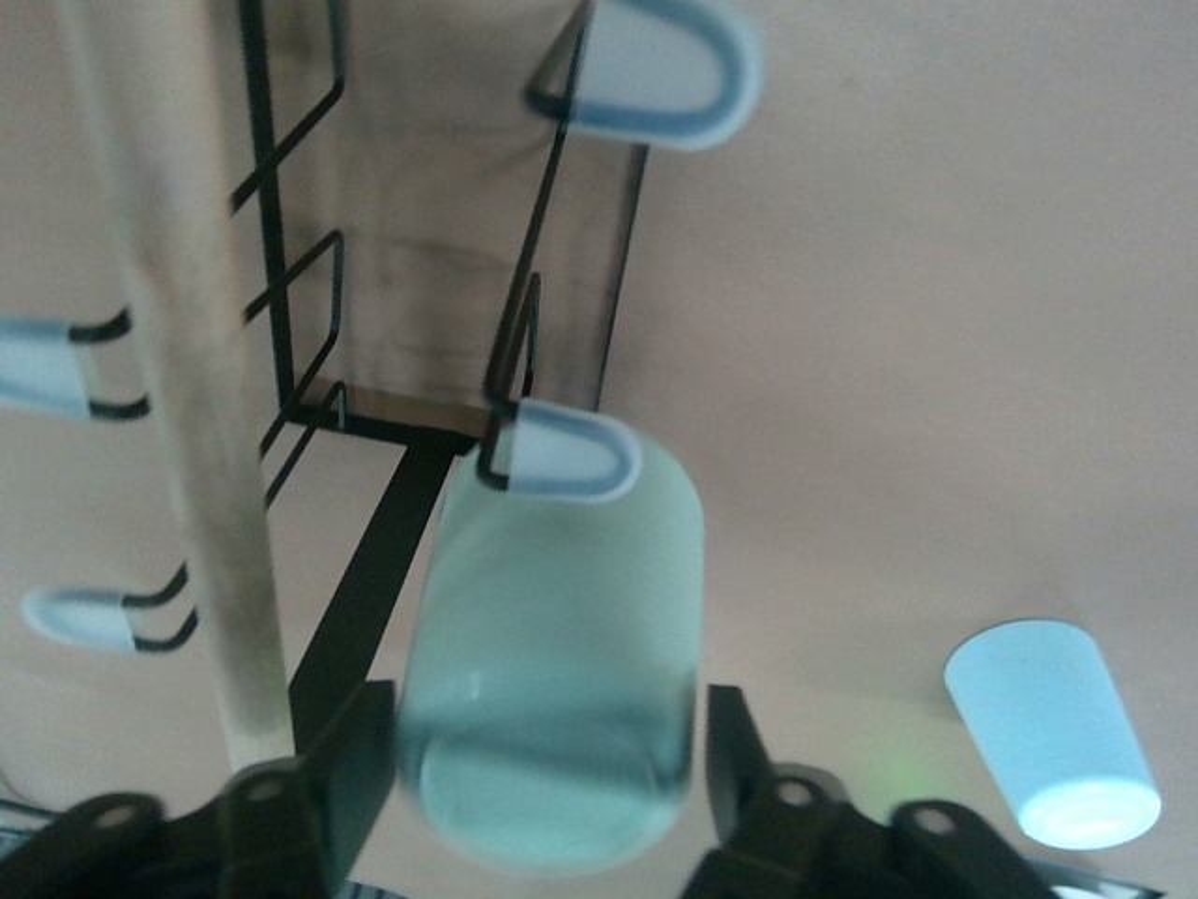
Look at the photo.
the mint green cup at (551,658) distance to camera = 12.7 centimeters
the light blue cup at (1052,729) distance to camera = 32.1 centimeters
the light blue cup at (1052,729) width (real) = 6.6 centimeters
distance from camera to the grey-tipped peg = 14.0 centimeters
